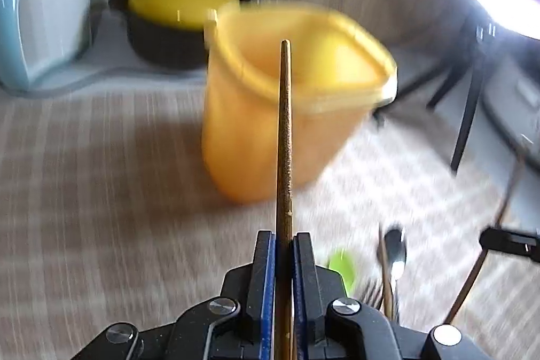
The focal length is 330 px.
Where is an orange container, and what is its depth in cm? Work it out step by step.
Pixel: (343, 72)
Opposite edges: (297, 185), (301, 4)
Apparent span = sqrt((301 - 297)^2 + (185 - 4)^2) = 181 px
Real span ≈ 16.8 cm
Distance from the camera = focal length * real span / apparent span = 330 * 16.8 / 181 = 30.6 cm
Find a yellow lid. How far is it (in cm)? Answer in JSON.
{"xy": [165, 0], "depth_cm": 32.7}
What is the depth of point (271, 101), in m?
0.193
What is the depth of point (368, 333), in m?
0.066
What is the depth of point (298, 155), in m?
0.258
